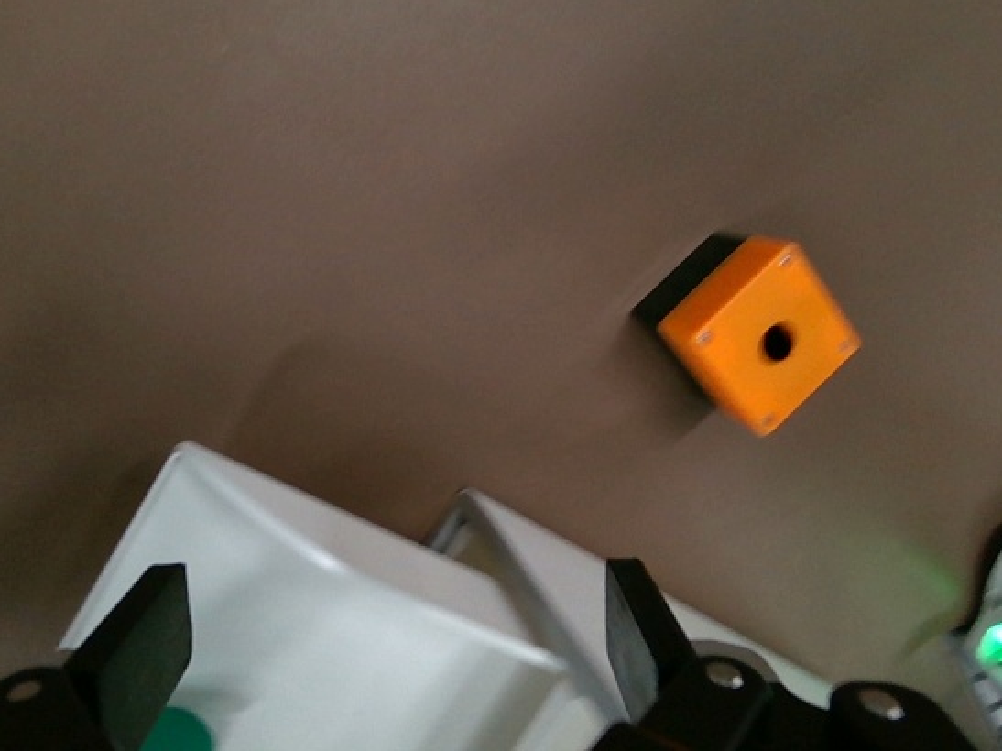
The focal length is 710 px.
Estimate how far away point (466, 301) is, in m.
0.384
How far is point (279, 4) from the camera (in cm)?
33.0
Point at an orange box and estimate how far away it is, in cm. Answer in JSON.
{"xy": [759, 330], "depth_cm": 36.0}
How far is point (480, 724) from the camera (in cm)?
32.0
